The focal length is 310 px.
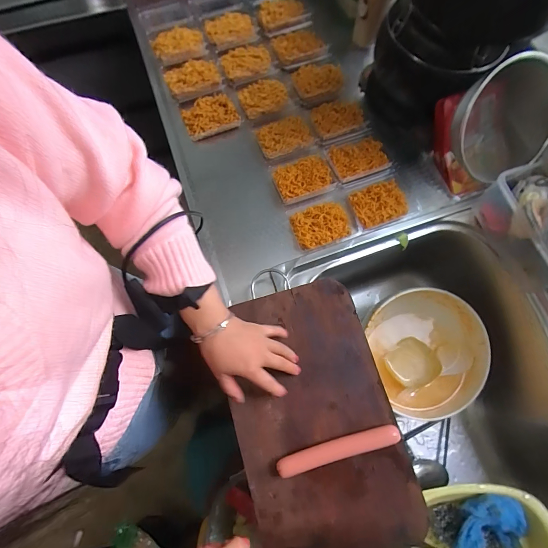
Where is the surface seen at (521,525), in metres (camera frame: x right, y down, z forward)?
(0.359, 0.365, 0.449)

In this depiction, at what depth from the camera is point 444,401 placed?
0.598 m

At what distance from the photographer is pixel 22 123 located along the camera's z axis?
0.204m

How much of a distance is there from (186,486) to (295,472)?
87.0 centimetres

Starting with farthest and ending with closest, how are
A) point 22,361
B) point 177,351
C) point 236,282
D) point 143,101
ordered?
point 177,351, point 143,101, point 236,282, point 22,361

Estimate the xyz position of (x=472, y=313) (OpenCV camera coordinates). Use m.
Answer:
(0.385, 0.077, 0.602)

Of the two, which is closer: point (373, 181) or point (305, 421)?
point (305, 421)

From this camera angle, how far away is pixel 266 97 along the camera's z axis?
1.933 ft

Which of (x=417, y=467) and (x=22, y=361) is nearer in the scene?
(x=22, y=361)

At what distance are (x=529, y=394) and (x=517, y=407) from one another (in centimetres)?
3.8

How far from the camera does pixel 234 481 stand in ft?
1.614

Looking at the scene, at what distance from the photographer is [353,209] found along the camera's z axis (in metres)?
0.538

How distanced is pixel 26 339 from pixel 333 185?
47.6 centimetres

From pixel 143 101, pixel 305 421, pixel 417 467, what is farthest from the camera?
pixel 143 101

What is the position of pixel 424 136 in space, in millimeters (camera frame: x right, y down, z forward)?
(284, -259, 585)

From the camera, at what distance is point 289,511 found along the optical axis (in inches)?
15.87

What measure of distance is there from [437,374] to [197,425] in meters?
0.886

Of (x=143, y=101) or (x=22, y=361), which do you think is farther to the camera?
(x=143, y=101)

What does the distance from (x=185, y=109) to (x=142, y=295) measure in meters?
0.410

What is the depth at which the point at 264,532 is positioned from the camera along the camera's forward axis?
39.6 cm

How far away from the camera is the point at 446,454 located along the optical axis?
2.019 feet

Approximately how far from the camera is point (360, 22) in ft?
2.060

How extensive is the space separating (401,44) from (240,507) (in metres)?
0.773
